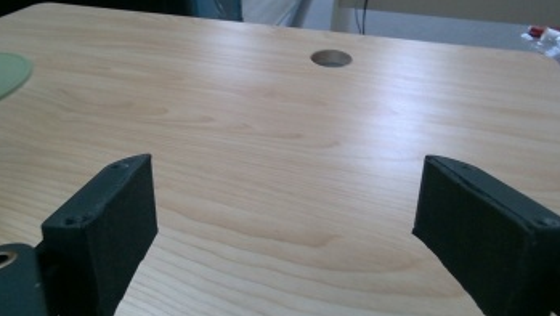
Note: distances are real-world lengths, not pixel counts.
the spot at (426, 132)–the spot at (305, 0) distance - 162.8 centimetres
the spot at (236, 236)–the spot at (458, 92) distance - 28.0 centimetres
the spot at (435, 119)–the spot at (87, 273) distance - 32.9 centimetres
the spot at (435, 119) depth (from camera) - 33.2 centimetres
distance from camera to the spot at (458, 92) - 37.0 centimetres
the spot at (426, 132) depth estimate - 31.8 centimetres
